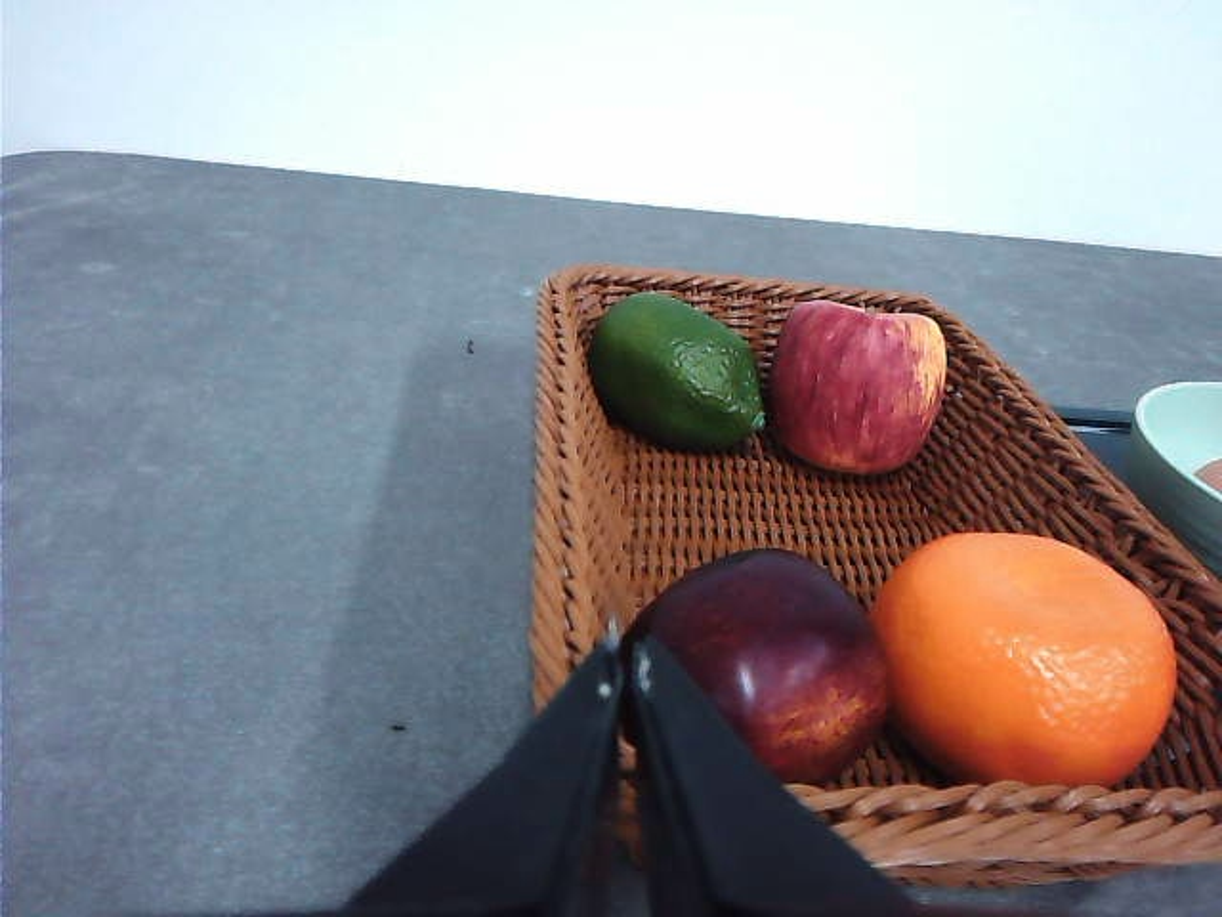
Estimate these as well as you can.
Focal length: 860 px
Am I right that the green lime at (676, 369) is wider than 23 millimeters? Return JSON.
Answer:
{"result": true}
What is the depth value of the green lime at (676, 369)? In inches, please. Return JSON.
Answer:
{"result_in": 13.7}
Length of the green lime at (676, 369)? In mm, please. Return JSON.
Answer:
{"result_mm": 82}
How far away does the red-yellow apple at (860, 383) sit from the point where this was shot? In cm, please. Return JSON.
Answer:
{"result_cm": 33.5}
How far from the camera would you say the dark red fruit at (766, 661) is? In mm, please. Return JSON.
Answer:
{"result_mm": 199}
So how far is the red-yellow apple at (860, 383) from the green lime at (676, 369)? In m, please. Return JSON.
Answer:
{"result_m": 0.072}
